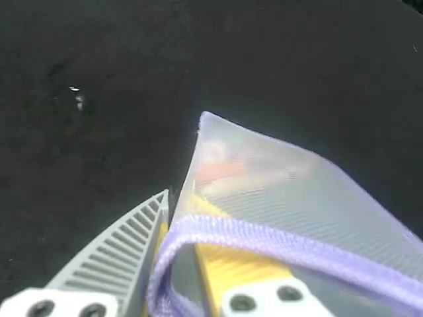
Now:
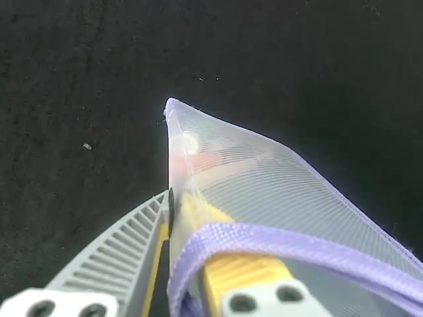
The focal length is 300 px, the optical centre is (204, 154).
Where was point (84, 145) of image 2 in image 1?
hidden
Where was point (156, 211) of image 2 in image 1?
on the gripper
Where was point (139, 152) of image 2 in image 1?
hidden
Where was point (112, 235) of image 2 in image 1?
on the gripper
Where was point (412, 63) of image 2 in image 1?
out of view
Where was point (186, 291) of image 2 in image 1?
moved
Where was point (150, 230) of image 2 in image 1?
on the gripper
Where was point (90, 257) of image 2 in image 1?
on the gripper
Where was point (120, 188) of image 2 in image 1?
hidden
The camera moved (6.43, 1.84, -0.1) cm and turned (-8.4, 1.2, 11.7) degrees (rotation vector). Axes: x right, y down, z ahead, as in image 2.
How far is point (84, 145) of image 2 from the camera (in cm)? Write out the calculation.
In image 1: hidden, so can't triangulate
Depth ≈ 27.7 cm
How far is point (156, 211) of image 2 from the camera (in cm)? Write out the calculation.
In image 1: it moves with the camera, so can't triangulate
Depth ≈ 11.7 cm
